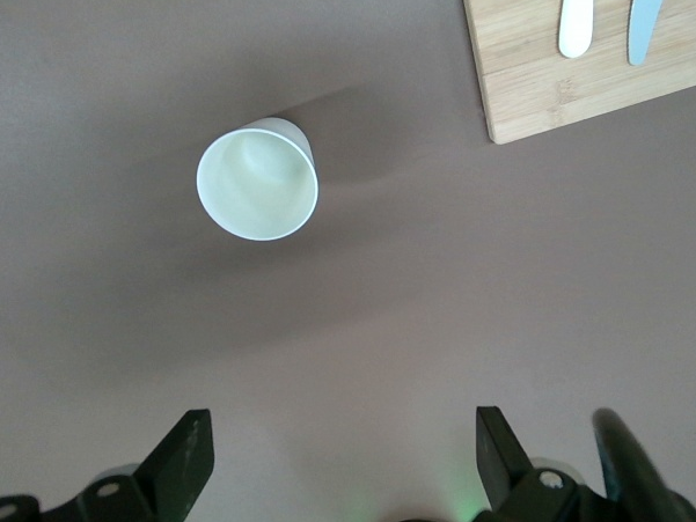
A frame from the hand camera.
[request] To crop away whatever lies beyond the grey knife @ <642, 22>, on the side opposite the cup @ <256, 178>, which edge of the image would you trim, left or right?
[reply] right
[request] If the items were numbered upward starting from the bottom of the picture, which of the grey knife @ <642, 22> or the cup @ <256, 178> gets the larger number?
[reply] the grey knife
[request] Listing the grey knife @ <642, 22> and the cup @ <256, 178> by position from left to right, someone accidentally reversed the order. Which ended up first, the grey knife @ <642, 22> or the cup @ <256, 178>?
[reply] the grey knife
